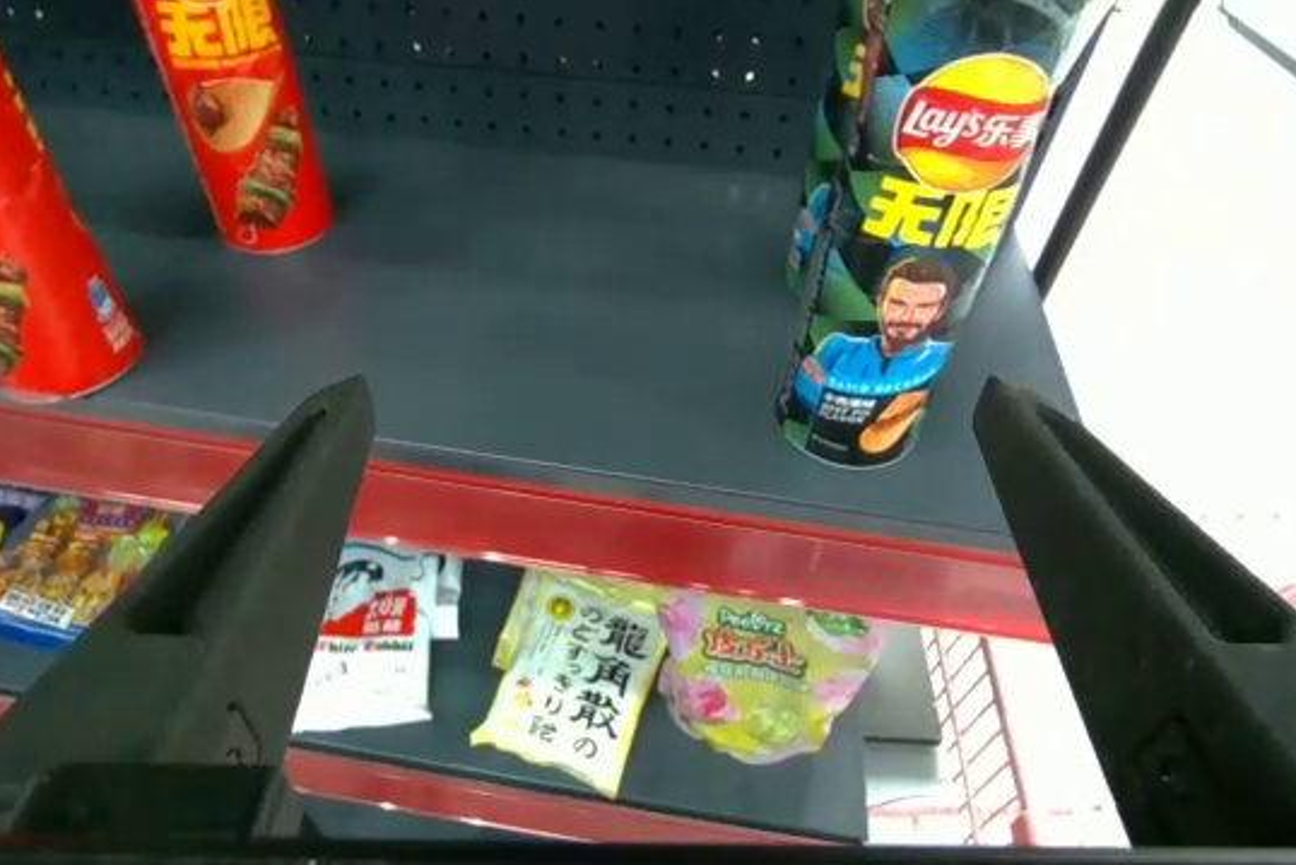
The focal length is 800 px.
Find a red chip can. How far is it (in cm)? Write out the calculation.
Location: (251, 165)
Endpoints: (185, 134), (303, 91)
Size in the image = √((303 - 185)² + (134 - 91)²) = 126 px
Real size ≈ 6.5 cm
Depth = focal length · real size / size in the image = 800 · 6.5 / 126 = 41.3 cm
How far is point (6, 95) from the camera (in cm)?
30.2
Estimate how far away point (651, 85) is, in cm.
52.2
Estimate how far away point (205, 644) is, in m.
0.076
